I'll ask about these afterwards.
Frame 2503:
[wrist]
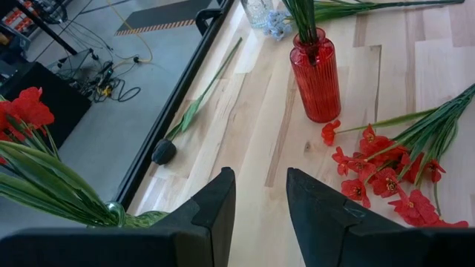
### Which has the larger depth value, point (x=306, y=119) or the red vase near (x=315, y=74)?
point (x=306, y=119)

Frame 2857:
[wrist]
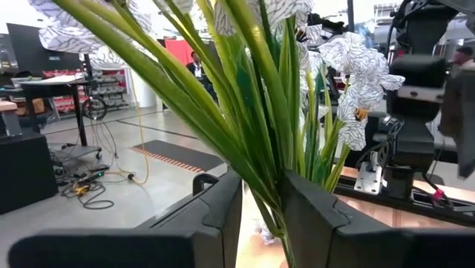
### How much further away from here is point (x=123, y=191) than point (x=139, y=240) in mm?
2207 mm

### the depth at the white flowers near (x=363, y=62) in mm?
137 mm

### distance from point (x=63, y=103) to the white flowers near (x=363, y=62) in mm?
4751 mm

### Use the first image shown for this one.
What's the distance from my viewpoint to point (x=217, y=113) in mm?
445 mm

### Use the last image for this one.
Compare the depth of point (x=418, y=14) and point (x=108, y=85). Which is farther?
point (x=108, y=85)

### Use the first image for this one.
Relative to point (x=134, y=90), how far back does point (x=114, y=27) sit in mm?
1029 mm

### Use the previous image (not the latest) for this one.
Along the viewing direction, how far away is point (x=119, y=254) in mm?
36 mm

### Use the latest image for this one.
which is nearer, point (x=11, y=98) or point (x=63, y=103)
point (x=11, y=98)

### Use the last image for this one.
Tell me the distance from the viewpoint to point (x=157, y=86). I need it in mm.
77 mm

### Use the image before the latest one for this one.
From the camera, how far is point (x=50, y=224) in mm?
1722 mm

